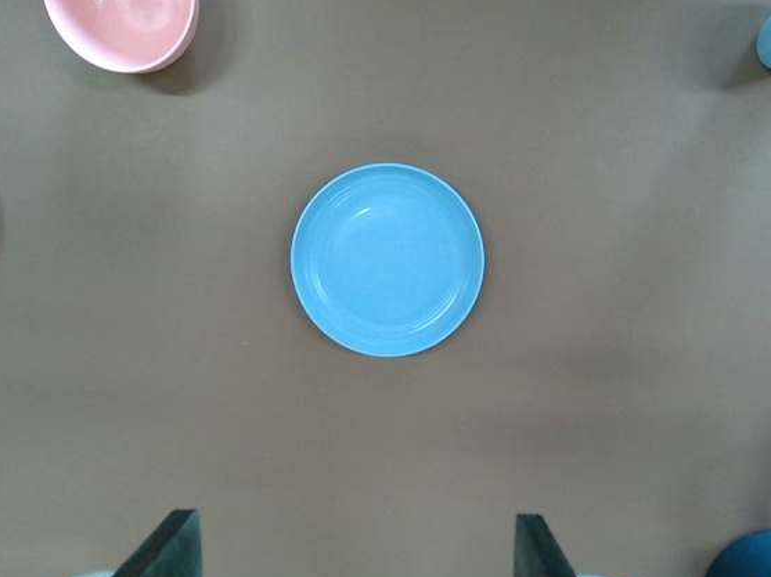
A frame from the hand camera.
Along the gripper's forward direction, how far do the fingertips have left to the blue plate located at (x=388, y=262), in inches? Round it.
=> Approx. 16 inches.
